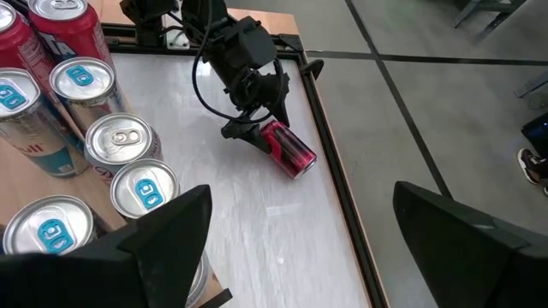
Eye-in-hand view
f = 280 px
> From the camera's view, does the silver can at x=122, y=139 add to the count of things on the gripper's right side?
No
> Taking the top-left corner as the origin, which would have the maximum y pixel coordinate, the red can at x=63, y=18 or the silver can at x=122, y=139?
The silver can
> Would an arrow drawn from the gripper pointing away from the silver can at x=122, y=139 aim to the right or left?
Right
